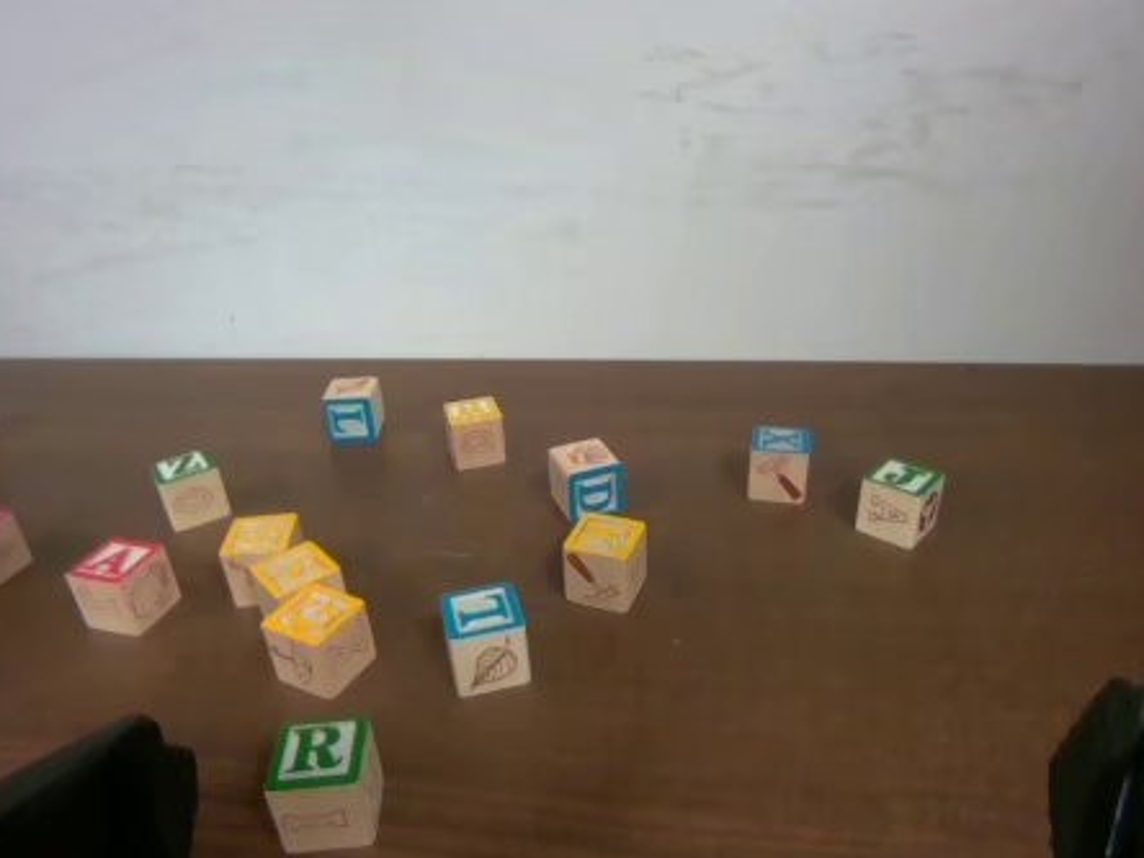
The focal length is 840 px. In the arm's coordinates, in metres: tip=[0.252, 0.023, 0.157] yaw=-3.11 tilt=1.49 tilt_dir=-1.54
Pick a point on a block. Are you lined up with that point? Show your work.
Block: at (320, 789)
Where the gripper would land if it went straight down: below the picture
Gap right in the picture ≈ -0.090 m
Gap up in the picture ≈ 0.115 m
Picture right, in the arm's axes = (cos(yaw), sin(yaw)) = (cos(-3.11), sin(-3.11)) = (-1.000, -0.032)
Picture up, in the arm's axes = (-sin(yaw), cos(yaw)) = (0.032, -1.000)
Move = gap right × picture right + gap up × picture up = -0.090 × (-1.000, -0.032) + 0.115 × (0.032, -1.000) = (0.094, -0.112) m
Goal = tip + move = (0.252, 0.023) + (0.094, -0.112) = (0.346, -0.089) m
Distance to move = √(0.094² + (-0.112)²) = 0.146 m
Lined up (within 0.02 m)? 0.146 ≥ 0.02, so no
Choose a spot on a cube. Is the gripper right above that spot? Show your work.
Cube: at (900, 503)
Where the gripper would land if it went straight down: below the picture
Gap right in the picture ≈ 0.150 m
Gap up in the picture ≈ 0.285 m
Picture right, in the arm's axes = (cos(yaw), sin(yaw)) = (cos(-3.11), sin(-3.11)) = (-1.000, -0.032)
Picture up, in the arm's axes = (-sin(yaw), cos(yaw)) = (0.032, -1.000)
Move = gap right × picture right + gap up × picture up = 0.150 × (-1.000, -0.032) + 0.285 × (0.032, -1.000) = (-0.141, -0.290) m
Goal = tip + move = (0.252, 0.023) + (-0.141, -0.290) = (0.111, -0.267) m
Distance to move = √((-0.141)² + (-0.290)²) = 0.322 m
Lined up (within 0.02 m)? 0.322 ≥ 0.02, so no
